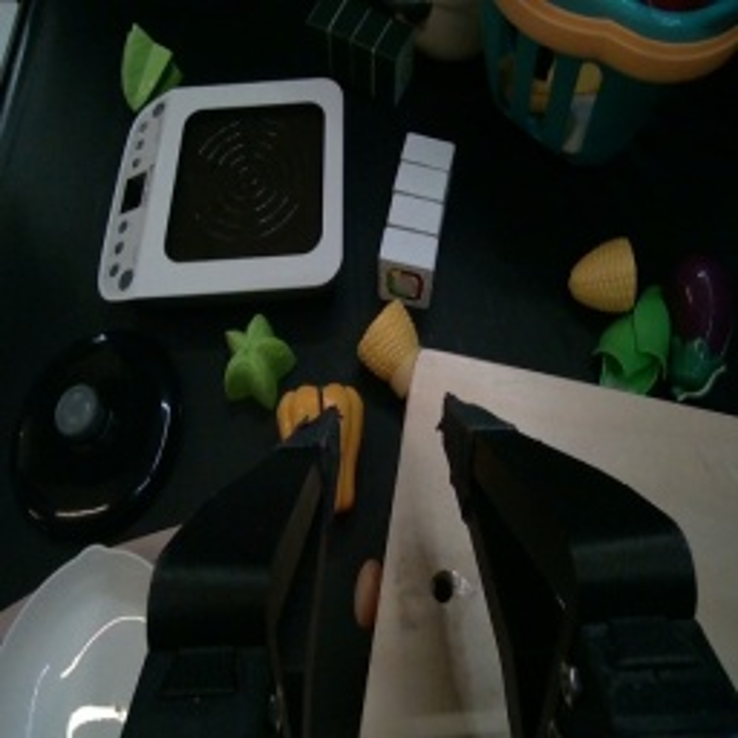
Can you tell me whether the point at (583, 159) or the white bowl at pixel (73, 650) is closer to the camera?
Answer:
The white bowl at pixel (73, 650).
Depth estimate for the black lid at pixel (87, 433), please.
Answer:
Around 0.274 m.
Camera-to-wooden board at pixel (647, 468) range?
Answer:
Around 0.165 m.
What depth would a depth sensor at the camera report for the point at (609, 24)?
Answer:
Around 0.249 m.
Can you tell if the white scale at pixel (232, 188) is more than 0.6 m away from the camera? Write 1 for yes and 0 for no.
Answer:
0
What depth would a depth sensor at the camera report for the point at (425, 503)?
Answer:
Around 0.166 m.
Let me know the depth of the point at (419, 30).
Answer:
Around 0.378 m.
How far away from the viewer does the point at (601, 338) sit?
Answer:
Around 0.295 m.
